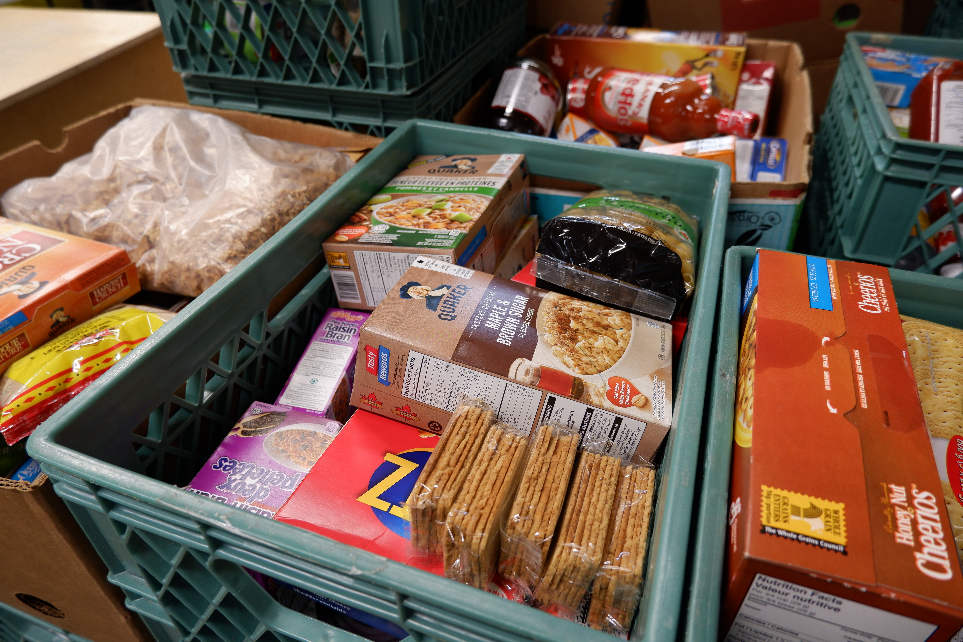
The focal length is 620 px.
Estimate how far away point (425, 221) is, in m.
0.517
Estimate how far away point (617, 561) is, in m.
0.330
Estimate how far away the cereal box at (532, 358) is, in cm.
42.4
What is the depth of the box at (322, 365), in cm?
51.8
